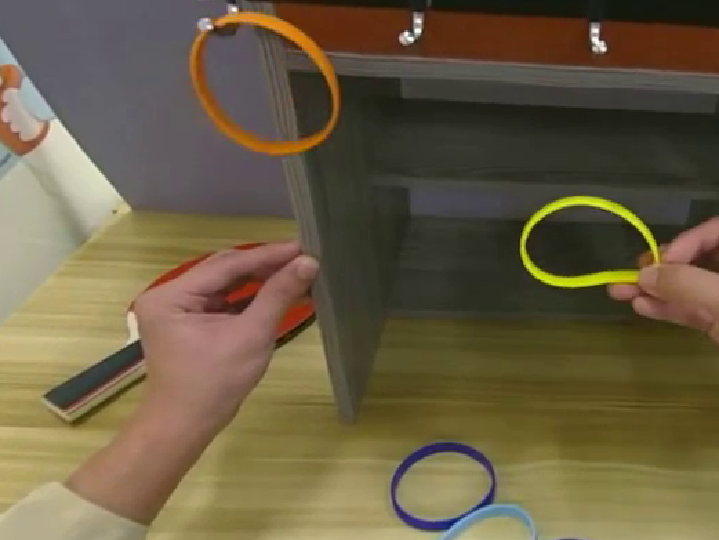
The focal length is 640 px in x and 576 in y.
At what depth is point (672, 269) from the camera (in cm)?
29.5

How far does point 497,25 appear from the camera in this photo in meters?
0.275

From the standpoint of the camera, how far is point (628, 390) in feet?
1.657

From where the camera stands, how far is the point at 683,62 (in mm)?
267

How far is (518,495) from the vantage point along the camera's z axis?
1.488 ft

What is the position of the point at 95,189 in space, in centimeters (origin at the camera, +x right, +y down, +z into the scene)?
(-25.8, -9.7, 76.6)

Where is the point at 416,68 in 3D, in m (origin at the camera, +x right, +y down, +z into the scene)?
(0.024, -0.104, 0.298)

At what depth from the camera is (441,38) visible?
0.940 feet

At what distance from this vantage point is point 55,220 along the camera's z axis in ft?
2.411

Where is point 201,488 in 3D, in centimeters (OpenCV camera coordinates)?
(-9.7, 15.8, 50.8)

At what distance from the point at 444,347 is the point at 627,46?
1.180 ft

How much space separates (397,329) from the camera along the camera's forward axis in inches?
23.48

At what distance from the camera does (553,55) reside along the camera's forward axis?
0.277m
